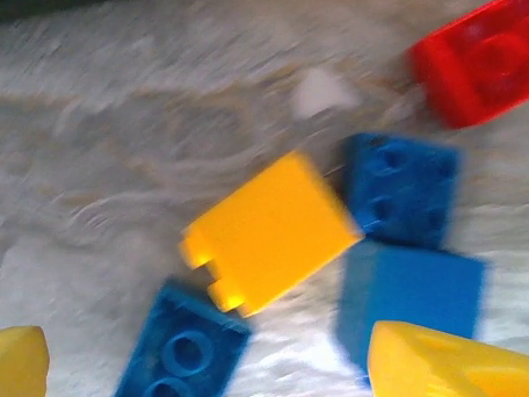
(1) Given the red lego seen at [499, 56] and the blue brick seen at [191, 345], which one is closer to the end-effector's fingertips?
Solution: blue brick
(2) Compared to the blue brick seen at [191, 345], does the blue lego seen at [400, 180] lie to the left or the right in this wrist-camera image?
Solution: right
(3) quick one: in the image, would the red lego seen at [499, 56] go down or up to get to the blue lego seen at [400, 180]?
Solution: down
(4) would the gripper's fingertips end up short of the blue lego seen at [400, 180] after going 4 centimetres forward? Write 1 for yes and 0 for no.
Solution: 1
